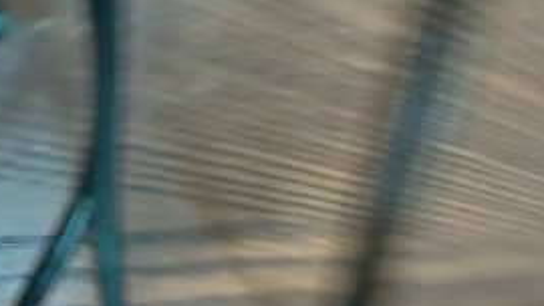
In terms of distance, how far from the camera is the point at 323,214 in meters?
0.175

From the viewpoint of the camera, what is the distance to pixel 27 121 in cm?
13.0

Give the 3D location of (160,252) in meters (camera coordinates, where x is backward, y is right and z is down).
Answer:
(-0.159, -0.027, 0.024)

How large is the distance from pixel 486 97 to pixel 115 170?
0.333 ft

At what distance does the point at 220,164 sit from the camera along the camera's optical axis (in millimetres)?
154

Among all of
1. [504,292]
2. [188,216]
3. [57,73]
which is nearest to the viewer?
[57,73]

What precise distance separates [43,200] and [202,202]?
0.036m

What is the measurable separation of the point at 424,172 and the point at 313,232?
1.42 inches

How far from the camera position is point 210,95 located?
14.5 centimetres

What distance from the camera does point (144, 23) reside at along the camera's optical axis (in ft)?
0.429

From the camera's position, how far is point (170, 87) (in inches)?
5.49

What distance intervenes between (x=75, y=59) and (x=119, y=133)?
19mm

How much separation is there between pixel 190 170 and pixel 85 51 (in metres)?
0.037

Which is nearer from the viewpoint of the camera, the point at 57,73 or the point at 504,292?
the point at 57,73

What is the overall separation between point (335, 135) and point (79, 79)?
64 mm

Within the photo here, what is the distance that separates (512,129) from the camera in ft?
0.626

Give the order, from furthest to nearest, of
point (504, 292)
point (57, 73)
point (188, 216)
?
point (504, 292) > point (188, 216) > point (57, 73)

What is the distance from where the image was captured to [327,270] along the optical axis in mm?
187

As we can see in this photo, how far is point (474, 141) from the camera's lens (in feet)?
0.612

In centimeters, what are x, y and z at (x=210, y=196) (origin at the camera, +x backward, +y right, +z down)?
(-15.7, -1.5, 1.1)

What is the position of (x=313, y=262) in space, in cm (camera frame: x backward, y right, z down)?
(-18.3, 1.2, 3.1)
